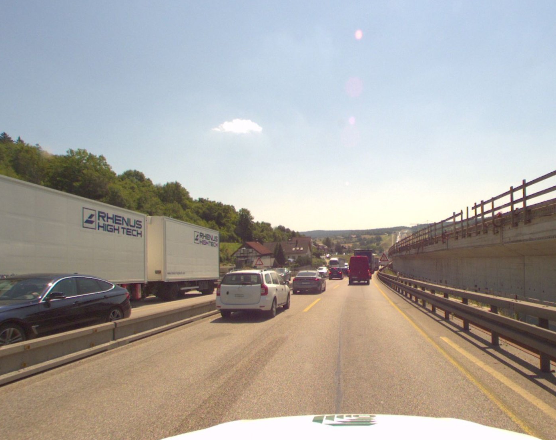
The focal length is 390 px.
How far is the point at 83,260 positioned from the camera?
45.8ft

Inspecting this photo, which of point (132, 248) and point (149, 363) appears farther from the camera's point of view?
point (132, 248)

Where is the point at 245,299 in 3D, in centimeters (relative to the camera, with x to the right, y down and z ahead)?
(-87, 224, 1117)

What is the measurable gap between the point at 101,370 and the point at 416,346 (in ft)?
17.6

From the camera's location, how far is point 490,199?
1746cm

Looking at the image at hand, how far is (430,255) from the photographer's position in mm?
34427

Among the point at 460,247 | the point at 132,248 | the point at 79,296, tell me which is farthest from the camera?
the point at 460,247

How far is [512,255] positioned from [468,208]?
447 centimetres

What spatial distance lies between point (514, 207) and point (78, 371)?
51.0 feet

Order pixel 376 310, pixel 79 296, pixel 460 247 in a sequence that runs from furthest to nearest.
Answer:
pixel 460 247 > pixel 376 310 > pixel 79 296

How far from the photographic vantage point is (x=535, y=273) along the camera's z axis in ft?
49.4

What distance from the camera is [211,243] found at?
25140mm

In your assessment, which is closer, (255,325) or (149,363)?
(149,363)

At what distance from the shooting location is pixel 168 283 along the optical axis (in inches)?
831

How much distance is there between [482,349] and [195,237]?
18493 millimetres

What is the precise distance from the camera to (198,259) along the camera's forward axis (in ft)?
76.1

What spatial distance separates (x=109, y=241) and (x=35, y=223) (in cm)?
334

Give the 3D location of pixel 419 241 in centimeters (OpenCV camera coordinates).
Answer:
(1383, 205, 3637)

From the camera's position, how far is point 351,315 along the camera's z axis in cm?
1221

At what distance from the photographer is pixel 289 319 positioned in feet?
38.4

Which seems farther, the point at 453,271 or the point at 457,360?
the point at 453,271

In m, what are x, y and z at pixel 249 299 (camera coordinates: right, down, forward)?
(-0.80, 2.28, 11.28)

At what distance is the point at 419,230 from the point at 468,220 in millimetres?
15865
